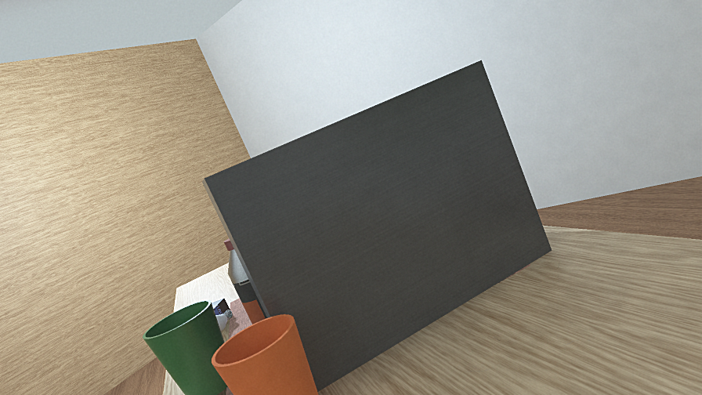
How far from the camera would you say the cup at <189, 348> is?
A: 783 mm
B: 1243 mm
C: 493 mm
C
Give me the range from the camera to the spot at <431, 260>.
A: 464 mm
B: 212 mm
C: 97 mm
A
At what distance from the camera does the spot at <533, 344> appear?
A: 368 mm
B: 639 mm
A
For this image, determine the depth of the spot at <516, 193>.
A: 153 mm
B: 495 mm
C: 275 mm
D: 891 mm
B
